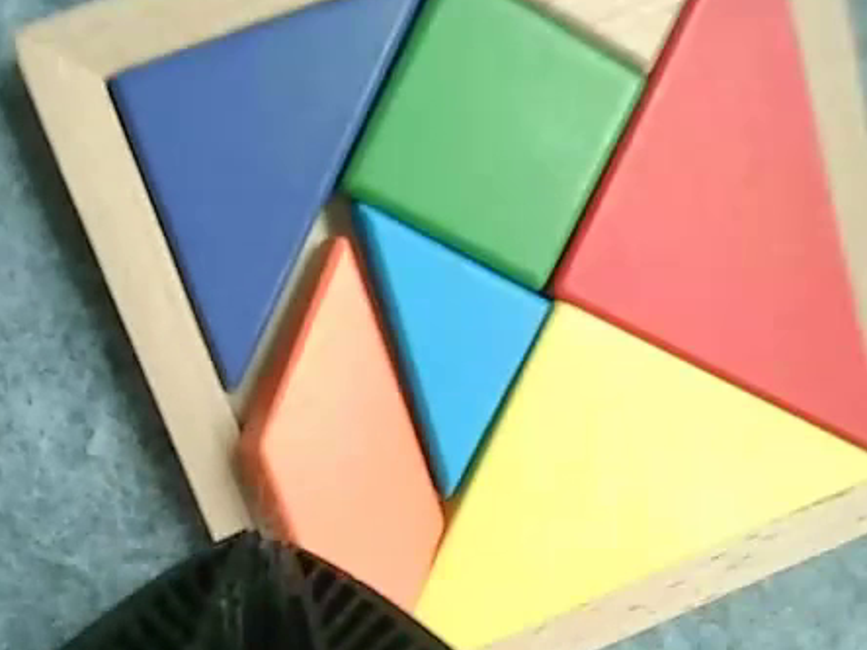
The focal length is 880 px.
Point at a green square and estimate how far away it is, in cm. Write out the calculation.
Pixel: (491, 120)
Opposite edges: (436, 238), (547, 17)
Size in pixels = √((547 − 436)² + (238 − 17)²) = 247 px
True size ≈ 3.6 cm
Distance from the camera = focal length × true size ÷ size in pixels = 880 × 3.6 ÷ 247 = 12.8 cm
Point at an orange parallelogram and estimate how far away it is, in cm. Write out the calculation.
Pixel: (334, 440)
Opposite edges: (240, 467), (408, 411)
Size in pixels = √((408 − 240)² + (467 − 411)²) = 177 px
True size ≈ 2.7 cm
Distance from the camera = focal length × true size ÷ size in pixels = 880 × 2.7 ÷ 177 = 13.4 cm
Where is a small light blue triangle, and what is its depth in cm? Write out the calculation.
Pixel: (452, 325)
Opposite edges: (397, 352), (548, 305)
Size in pixels = √((548 − 397)² + (352 − 305)²) = 158 px
True size ≈ 2.5 cm
Distance from the camera = focal length × true size ÷ size in pixels = 880 × 2.5 ÷ 158 = 13.9 cm
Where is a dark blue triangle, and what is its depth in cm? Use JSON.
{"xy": [248, 141], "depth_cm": 12.7}
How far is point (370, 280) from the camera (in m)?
0.135
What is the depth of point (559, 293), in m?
0.137
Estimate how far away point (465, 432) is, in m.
0.138
